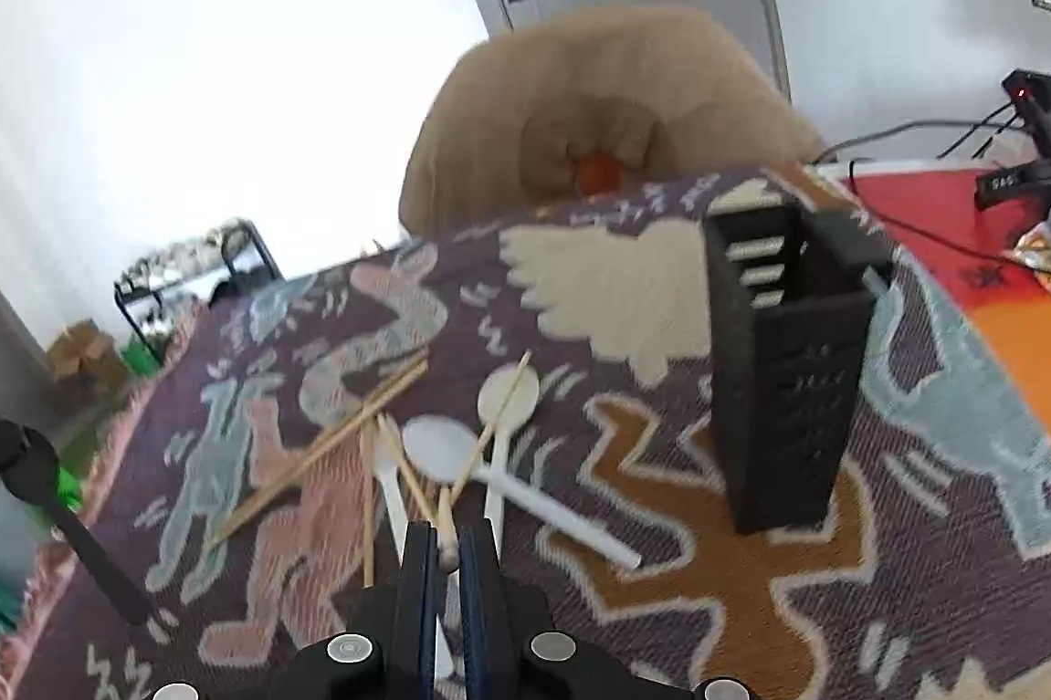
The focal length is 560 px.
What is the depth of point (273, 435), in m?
0.41
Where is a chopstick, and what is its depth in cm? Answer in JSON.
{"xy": [334, 435], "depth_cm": 36.3}
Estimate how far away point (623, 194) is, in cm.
50.8
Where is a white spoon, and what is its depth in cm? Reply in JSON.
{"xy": [441, 444], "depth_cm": 32.4}
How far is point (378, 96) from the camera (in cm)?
157.5
